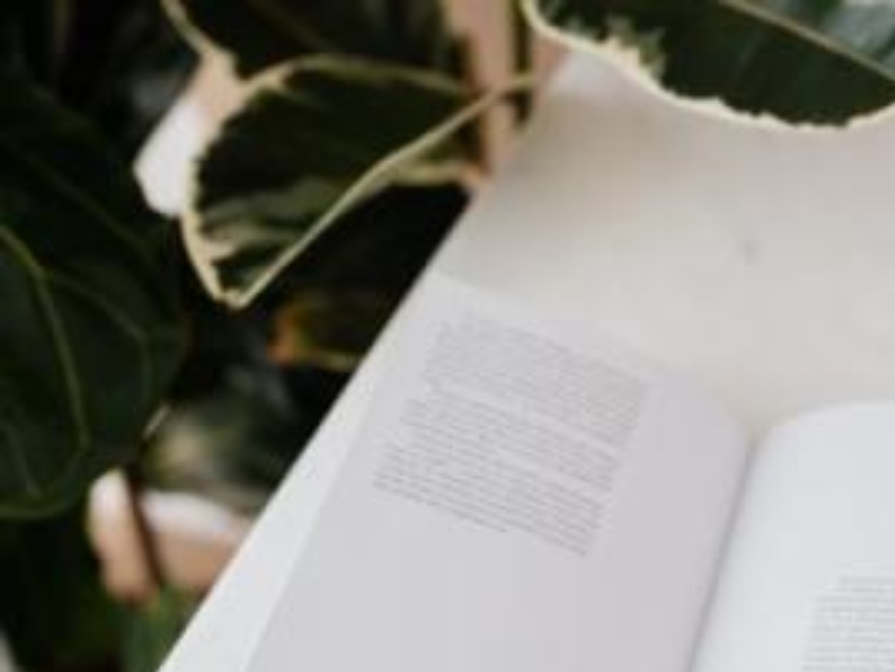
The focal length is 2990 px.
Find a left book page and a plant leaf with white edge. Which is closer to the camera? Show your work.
Left book page: pixel (504, 577), depth ≈ 101.4 cm
Plant leaf with white edge: pixel (317, 161), depth ≈ 113.8 cm
Comparison: 101.4 < 113.8
Closer to the camera: left book page
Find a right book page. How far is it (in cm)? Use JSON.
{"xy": [890, 657], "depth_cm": 99.4}
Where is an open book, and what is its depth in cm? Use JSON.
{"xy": [697, 650], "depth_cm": 103.4}
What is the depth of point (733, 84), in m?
1.06
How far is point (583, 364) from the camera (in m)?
1.07
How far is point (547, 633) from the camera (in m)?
1.01
